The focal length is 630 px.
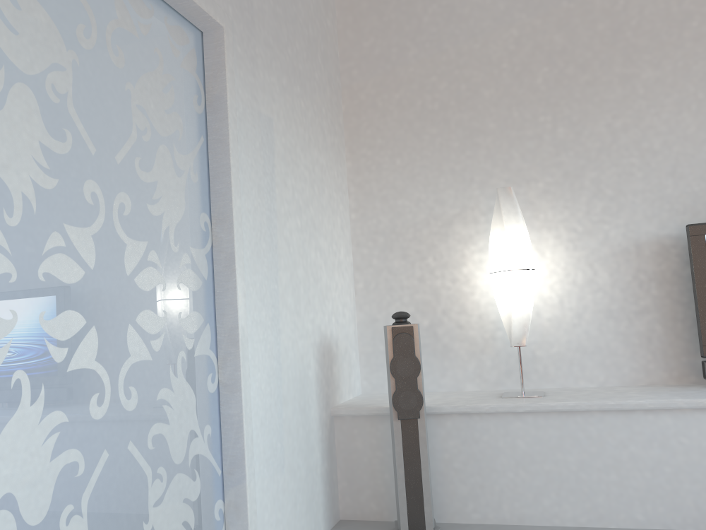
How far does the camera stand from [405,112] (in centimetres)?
434

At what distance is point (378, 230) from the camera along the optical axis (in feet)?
14.2

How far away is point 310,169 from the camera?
3725 millimetres

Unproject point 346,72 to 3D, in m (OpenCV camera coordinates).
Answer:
(-0.05, -1.38, 4.49)

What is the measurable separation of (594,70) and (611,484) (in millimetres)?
2495

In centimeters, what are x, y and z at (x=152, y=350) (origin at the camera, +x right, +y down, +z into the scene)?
(-72, 30, 223)

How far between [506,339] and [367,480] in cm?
125

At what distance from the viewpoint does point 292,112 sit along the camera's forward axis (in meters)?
3.52

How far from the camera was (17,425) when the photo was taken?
164 centimetres

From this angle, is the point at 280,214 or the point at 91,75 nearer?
the point at 91,75

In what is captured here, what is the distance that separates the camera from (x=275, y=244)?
3127mm

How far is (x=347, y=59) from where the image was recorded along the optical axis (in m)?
4.49

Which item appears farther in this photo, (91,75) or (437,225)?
(437,225)

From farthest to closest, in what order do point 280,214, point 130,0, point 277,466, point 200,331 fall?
point 280,214, point 277,466, point 200,331, point 130,0

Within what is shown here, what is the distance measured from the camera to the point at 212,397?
8.51 feet

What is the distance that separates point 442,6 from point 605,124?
137cm

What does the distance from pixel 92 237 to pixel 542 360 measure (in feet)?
9.57

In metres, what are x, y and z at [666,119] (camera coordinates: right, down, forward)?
(1.92, -0.89, 3.85)

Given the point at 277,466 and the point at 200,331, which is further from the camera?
the point at 277,466

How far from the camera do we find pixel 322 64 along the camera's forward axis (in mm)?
4118

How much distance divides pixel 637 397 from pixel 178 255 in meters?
2.46

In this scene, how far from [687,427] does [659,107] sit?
1.93 meters

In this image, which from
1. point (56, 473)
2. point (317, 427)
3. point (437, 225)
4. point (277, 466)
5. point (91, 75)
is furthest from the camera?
point (437, 225)
